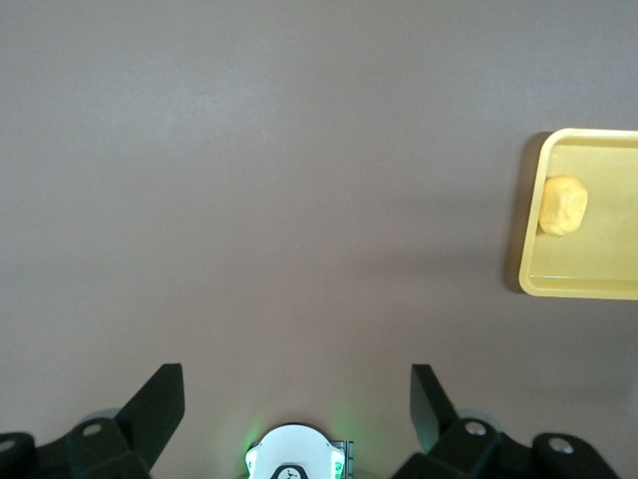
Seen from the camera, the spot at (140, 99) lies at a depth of 58.8 cm.
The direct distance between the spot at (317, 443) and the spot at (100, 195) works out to 58.0 cm.
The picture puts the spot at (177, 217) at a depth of 63.1 cm.
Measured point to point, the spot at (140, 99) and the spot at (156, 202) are 15.8 cm apart.
